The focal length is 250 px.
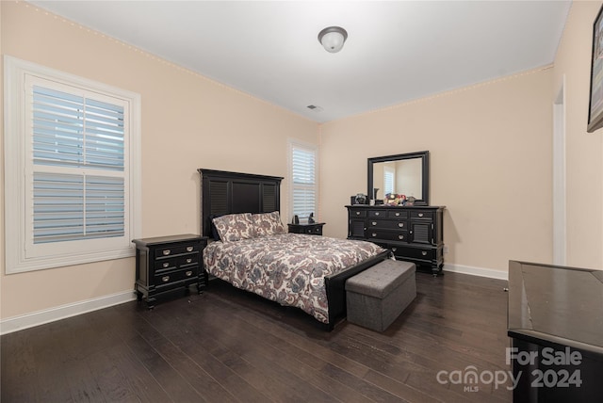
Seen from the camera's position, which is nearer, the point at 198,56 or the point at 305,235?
the point at 198,56

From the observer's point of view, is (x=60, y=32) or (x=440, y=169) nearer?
(x=60, y=32)

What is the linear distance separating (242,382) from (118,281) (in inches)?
86.0

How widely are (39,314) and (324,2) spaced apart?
3985 millimetres

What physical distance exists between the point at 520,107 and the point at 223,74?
4.30 meters

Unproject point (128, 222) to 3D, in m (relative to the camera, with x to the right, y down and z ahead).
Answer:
(-2.06, 0.25, 3.04)

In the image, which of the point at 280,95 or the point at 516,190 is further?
the point at 280,95

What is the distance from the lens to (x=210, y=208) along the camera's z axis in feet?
12.6

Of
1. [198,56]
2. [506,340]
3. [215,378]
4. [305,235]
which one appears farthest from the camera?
[305,235]

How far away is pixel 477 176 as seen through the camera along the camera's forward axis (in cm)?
399

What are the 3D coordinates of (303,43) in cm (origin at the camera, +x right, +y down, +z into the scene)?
(3, -183, 295)

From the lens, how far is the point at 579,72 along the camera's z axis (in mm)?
2146

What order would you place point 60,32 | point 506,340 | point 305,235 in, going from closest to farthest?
point 506,340
point 60,32
point 305,235

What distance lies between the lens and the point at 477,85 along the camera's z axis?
395 cm

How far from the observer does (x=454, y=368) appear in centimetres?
178

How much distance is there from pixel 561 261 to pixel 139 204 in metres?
5.19

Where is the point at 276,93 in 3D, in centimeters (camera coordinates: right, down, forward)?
(-43, -187, 441)

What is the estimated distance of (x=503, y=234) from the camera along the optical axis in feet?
12.4

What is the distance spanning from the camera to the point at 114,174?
2912mm

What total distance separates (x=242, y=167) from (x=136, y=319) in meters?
2.65

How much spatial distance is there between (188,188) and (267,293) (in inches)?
76.8

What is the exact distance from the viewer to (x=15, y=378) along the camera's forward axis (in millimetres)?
1691

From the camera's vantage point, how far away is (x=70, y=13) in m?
2.54
